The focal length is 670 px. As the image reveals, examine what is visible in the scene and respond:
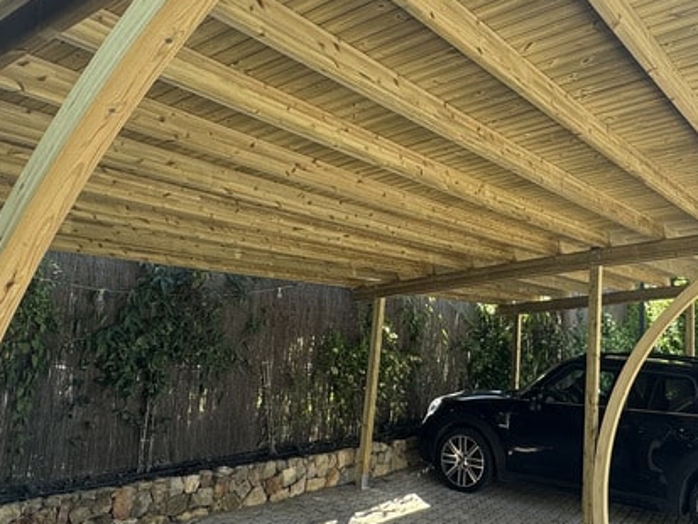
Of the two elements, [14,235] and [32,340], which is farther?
[32,340]

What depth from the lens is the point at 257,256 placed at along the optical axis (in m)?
6.67

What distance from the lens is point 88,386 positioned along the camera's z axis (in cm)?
621

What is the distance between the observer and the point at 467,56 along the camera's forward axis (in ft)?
8.48

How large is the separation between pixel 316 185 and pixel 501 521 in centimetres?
399

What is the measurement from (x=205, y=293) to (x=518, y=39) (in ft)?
16.9

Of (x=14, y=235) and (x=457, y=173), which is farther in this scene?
(x=457, y=173)

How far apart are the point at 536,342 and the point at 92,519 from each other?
7.73 meters

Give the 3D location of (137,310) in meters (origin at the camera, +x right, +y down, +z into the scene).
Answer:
(-1.94, 0.39, 6.53)

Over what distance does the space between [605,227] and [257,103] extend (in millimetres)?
4093

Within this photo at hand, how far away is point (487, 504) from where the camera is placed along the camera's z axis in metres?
7.16

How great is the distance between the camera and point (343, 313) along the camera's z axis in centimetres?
873

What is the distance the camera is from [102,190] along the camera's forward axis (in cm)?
445

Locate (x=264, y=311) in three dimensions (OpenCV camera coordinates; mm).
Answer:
(-915, 506, 7785)

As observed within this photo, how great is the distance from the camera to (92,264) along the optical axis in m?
6.34

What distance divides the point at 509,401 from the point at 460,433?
71 centimetres

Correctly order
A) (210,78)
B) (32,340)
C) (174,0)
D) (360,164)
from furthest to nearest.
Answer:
(32,340) → (360,164) → (210,78) → (174,0)

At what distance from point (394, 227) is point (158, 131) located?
2643 millimetres

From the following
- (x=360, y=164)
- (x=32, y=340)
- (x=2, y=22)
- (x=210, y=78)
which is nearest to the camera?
(x=2, y=22)

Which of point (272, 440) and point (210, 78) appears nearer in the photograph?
point (210, 78)

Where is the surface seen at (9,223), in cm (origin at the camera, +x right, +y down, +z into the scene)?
(-76, -10, 159)

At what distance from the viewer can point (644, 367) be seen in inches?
253

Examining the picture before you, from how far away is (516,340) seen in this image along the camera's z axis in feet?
33.8
